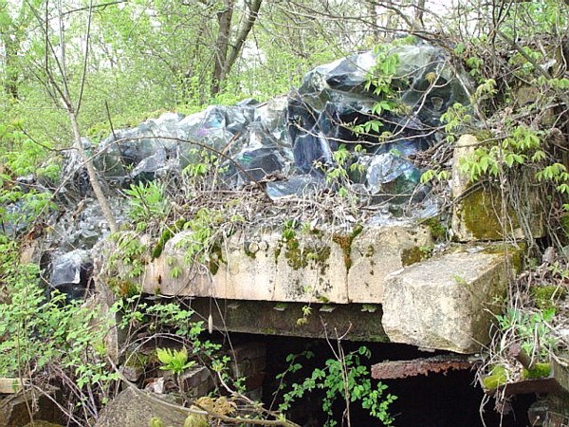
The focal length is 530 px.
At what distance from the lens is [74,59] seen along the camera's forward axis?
11.2 metres

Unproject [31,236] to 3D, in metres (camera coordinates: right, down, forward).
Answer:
(-2.52, 0.23, 5.30)

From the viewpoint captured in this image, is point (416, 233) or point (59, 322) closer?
point (416, 233)

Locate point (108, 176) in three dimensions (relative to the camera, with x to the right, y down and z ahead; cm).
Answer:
(-175, -36, 530)

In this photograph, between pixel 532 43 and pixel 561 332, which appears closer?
pixel 561 332

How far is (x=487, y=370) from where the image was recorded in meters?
2.45

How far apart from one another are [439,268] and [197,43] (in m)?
8.82

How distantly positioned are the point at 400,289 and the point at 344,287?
2.06 ft

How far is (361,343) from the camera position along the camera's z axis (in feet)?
16.3

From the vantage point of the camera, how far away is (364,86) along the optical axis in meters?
3.58

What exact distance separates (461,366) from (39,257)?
13.4ft

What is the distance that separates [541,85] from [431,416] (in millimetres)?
3722

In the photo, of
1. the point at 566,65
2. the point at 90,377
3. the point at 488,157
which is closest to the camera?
the point at 488,157

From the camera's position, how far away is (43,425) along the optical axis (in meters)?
3.89

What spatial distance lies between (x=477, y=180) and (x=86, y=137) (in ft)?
15.1

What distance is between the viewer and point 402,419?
537cm

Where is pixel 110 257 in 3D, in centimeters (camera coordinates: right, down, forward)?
(-133, 34, 407)

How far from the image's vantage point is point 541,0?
3.93 metres

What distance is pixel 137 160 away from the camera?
5.23 metres

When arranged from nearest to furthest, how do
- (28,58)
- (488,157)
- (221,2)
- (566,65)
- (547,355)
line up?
(547,355), (488,157), (566,65), (28,58), (221,2)

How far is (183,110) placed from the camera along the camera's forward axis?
6.20 metres

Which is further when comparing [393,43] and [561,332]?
[393,43]

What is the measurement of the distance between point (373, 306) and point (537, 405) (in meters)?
0.95
